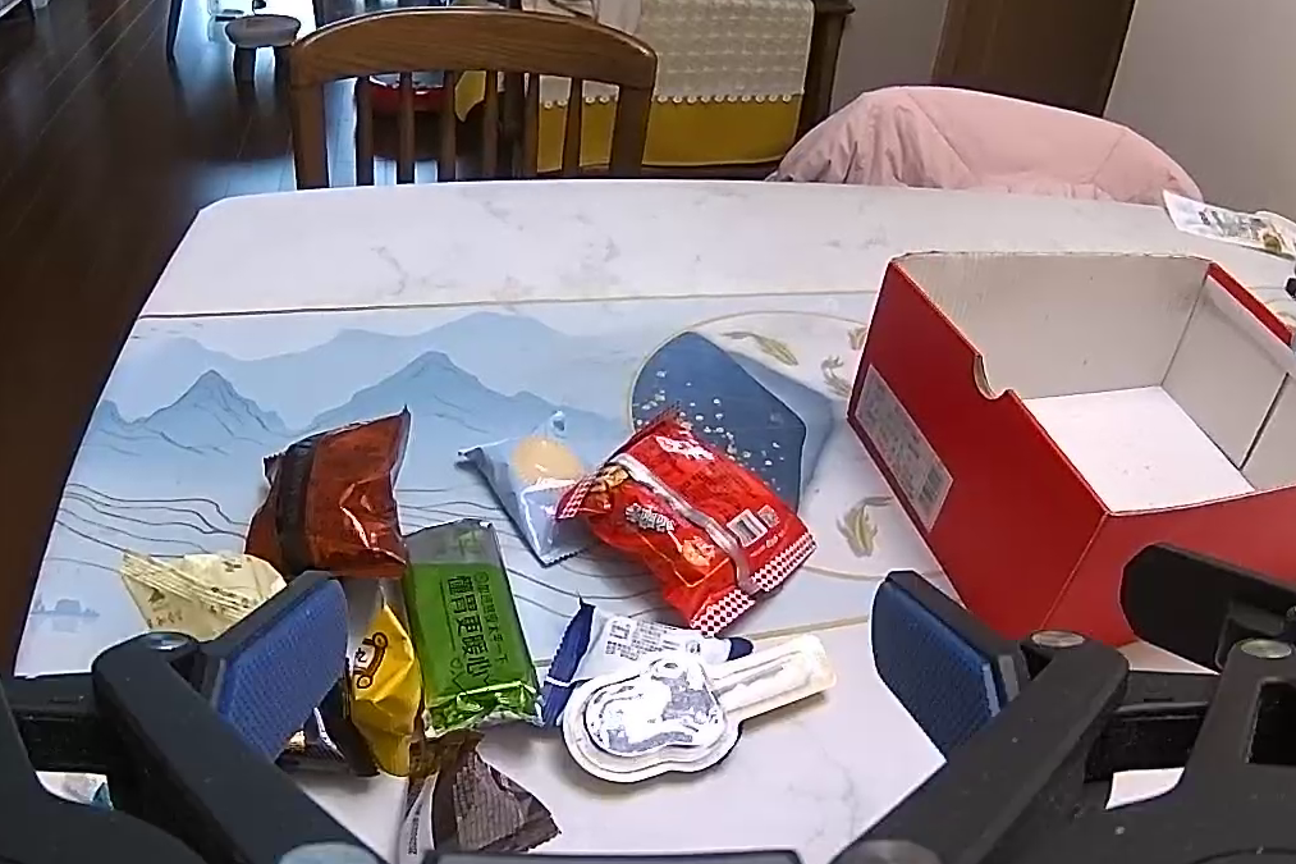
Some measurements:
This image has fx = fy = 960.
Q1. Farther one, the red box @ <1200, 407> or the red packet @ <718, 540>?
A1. the red box

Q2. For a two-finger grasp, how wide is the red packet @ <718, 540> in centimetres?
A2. 9.9 centimeters

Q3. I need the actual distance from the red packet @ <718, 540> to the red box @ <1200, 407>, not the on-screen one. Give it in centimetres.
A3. 40.3 centimeters

